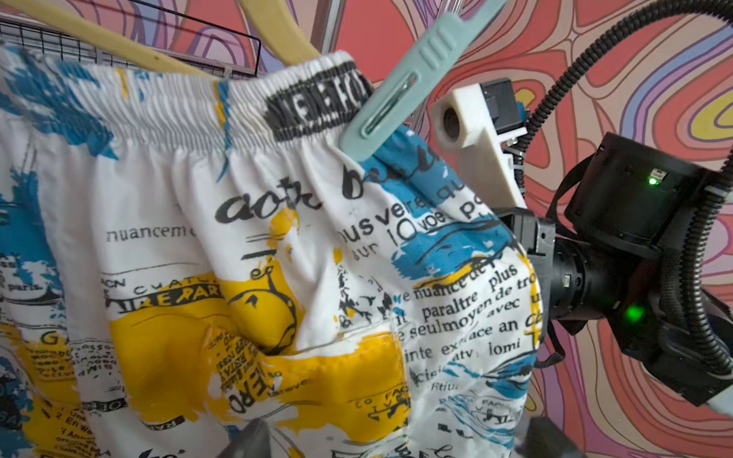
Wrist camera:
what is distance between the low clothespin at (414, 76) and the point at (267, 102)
Approximately 4.6 cm.
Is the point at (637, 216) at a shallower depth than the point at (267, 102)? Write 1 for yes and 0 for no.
0
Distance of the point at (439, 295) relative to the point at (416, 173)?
approx 4.1 cm
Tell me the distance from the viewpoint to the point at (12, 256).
Depth: 12.7 cm.
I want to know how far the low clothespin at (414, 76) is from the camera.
Close to 10.8 cm.
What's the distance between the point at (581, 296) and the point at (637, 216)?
Best guess: 5.9 cm.
